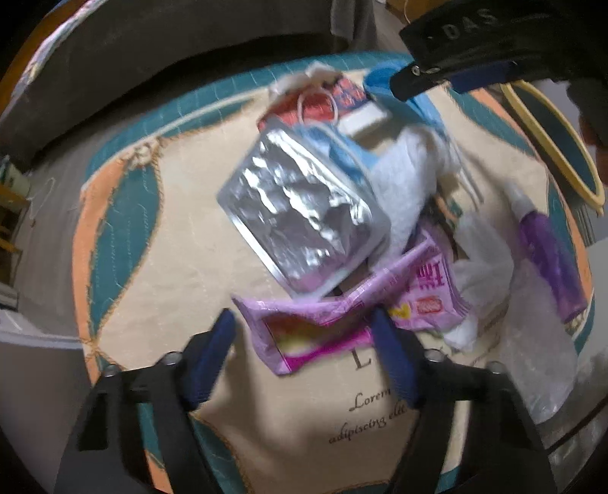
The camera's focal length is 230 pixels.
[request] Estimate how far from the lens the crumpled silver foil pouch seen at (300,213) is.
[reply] 114 mm.
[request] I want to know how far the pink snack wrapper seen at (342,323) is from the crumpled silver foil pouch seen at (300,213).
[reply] 60 mm.
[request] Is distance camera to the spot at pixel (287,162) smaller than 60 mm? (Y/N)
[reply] N.
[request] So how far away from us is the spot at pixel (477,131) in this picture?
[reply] 161 mm.
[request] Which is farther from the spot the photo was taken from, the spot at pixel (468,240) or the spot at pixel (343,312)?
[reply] The spot at pixel (468,240).
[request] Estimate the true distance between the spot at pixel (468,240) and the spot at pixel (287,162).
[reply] 124 mm.
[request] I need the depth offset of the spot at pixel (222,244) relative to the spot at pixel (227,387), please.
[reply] 26 mm.
